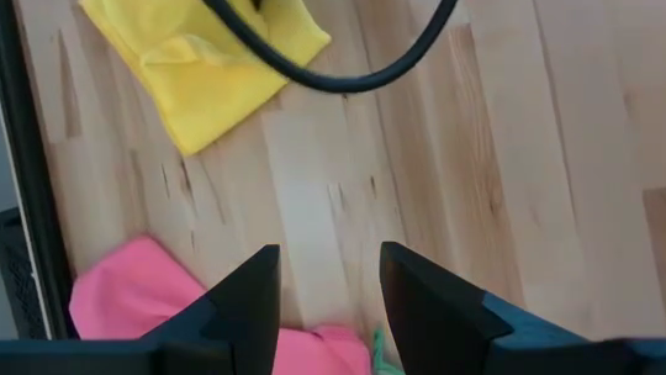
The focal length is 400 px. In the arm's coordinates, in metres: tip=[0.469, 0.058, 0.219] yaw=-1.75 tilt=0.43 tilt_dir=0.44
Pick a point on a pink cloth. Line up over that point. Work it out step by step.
Pink cloth: at (137, 288)
Spot straight below the gripper: (375, 215)
Error right in the image ≈ -0.212 m
Error up in the image ≈ -0.069 m
Image right, in the arm's axes = (cos(yaw), sin(yaw)) = (cos(-1.75), sin(-1.75)) = (-0.178, -0.984)
Image up, in the arm's axes = (-sin(yaw), cos(yaw)) = (0.984, -0.178)
Move = error right * image right + error up * image up = -0.212 * (-0.178, -0.984) + (-0.069) * (0.984, -0.178) = (-0.030, 0.221) m
New position = tip + move = (0.469, 0.058) + (-0.030, 0.221) = (0.439, 0.279) m
Distance to move = sqrt((-0.030)^2 + 0.221^2) = 0.223 m
Lined up before moving (within 0.02 m)? 0.223 >= 0.02, so no
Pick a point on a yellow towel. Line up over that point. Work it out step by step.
Yellow towel: at (209, 82)
Spot straight below the gripper: (375, 215)
Error right in the image ≈ -0.137 m
Error up in the image ≈ 0.112 m
Image right, in the arm's axes = (cos(yaw), sin(yaw)) = (cos(-1.75), sin(-1.75)) = (-0.178, -0.984)
Image up, in the arm's axes = (-sin(yaw), cos(yaw)) = (0.984, -0.178)
Move = error right * image right + error up * image up = -0.137 * (-0.178, -0.984) + 0.112 * (0.984, -0.178) = (0.135, 0.115) m
New position = tip + move = (0.469, 0.058) + (0.135, 0.115) = (0.604, 0.173) m
Distance to move = sqrt(0.135^2 + 0.115^2) = 0.177 m
Lined up before moving (within 0.02 m)? 0.177 >= 0.02, so no
